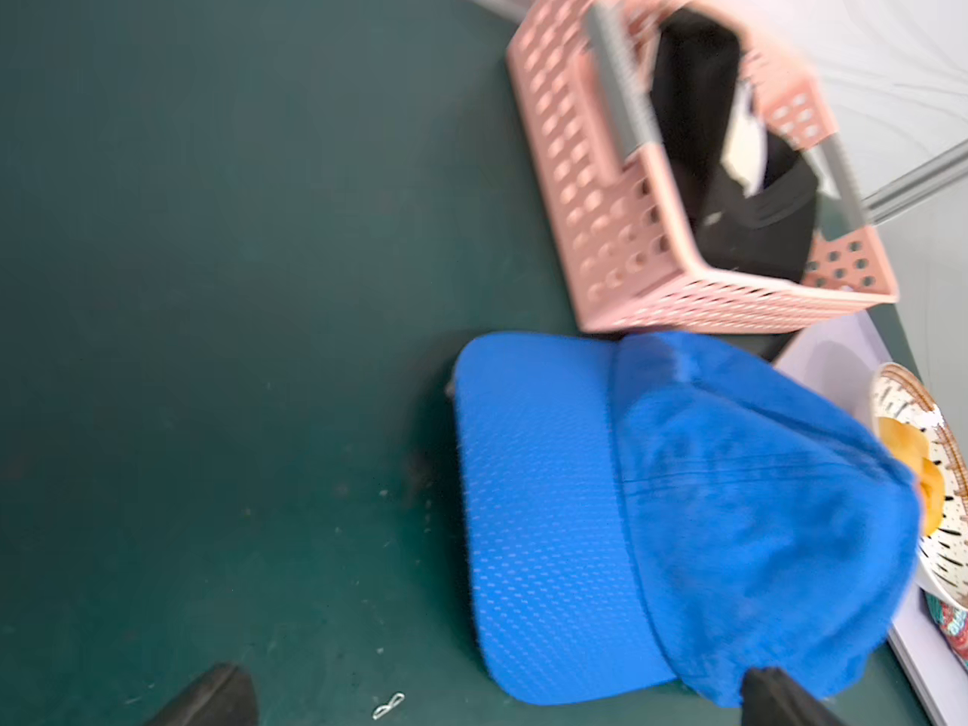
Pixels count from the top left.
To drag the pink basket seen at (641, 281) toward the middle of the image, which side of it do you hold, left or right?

left

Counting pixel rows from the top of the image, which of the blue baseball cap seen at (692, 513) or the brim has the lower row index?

the blue baseball cap

